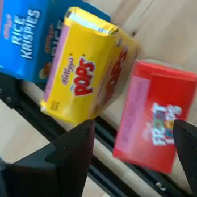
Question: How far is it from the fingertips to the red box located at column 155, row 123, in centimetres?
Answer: 1.9 centimetres

